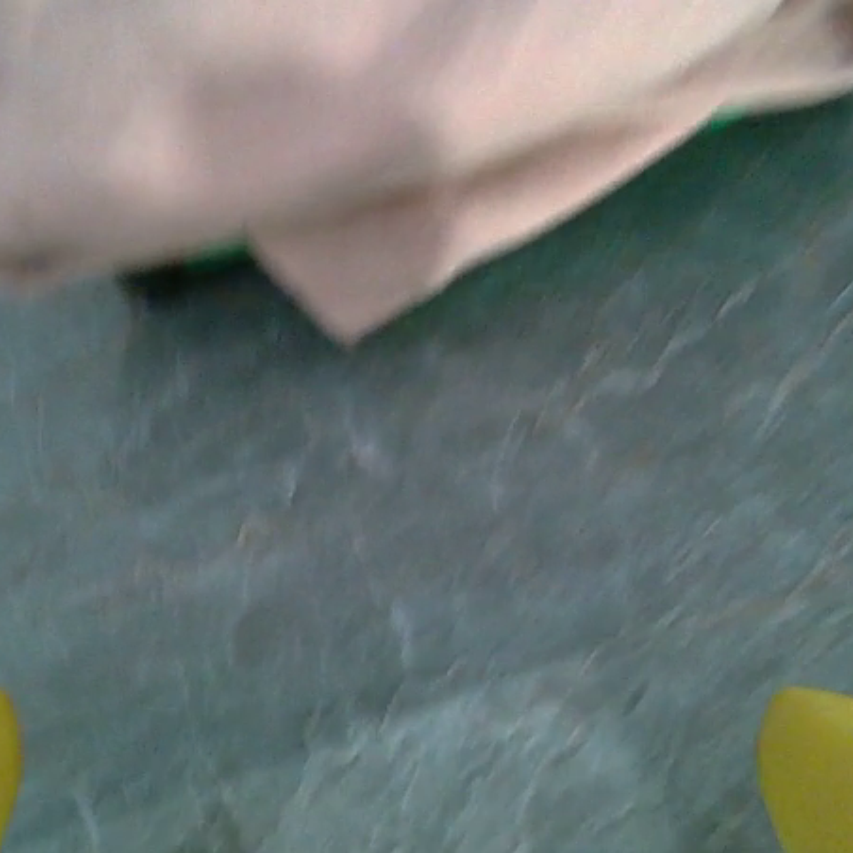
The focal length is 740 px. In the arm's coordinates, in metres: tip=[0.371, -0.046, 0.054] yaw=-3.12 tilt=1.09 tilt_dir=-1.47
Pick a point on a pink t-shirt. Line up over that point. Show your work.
Pink t-shirt: pixel (344, 114)
Going straight down, the gripper lands at: (423, 785)
Error right in the image ≈ -0.004 m
Error up in the image ≈ 0.100 m
Image right, in the arm's axes = (cos(yaw), sin(yaw)) = (cos(-3.12), sin(-3.12)) = (-1.000, -0.022)
Image up, in the arm's axes = (-sin(yaw), cos(yaw)) = (0.022, -1.000)
Move = error right * image right + error up * image up = -0.004 * (-1.000, -0.022) + 0.100 * (0.022, -1.000) = (0.006, -0.100) m
Goal = tip + move = (0.371, -0.046) + (0.006, -0.100) = (0.377, -0.146) m
Length of the move = sqrt(0.006^2 + (-0.100)^2) = 0.100 m
Lined up before the move (within 0.02 m)? 0.100 >= 0.02, so no
